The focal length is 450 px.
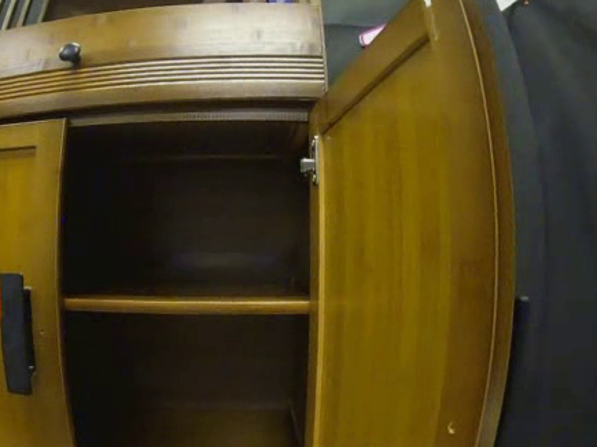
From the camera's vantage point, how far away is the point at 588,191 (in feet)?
2.858

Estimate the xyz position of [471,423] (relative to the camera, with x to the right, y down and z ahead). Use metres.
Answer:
(0.075, 0.091, 0.155)

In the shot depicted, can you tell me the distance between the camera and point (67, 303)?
16.19 inches

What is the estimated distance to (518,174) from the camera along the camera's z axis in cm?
98.0

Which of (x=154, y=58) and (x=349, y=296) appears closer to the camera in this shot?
(x=349, y=296)

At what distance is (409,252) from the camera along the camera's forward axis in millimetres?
234

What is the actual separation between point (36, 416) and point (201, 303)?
24.9cm

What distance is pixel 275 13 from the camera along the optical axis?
1.530ft

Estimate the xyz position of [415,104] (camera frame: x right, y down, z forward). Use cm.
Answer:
(6.4, -7.3, 22.4)

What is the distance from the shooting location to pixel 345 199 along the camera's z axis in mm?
359

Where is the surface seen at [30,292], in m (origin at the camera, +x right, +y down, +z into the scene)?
(-0.280, 0.079, 0.395)

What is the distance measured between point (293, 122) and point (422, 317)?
327 millimetres

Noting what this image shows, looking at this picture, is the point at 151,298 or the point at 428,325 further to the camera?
the point at 151,298

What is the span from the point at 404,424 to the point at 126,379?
68.4 cm

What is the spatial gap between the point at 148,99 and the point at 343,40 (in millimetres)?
778

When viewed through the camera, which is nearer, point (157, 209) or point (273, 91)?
point (273, 91)

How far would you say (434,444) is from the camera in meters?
0.181

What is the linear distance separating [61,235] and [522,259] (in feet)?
3.117

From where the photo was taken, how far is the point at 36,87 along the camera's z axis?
0.420 metres

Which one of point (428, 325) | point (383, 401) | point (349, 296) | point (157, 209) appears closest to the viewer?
point (428, 325)

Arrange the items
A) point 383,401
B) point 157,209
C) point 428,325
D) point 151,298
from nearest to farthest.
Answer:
point 428,325, point 383,401, point 151,298, point 157,209

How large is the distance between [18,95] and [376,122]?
1.332ft

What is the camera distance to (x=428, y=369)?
0.201 meters
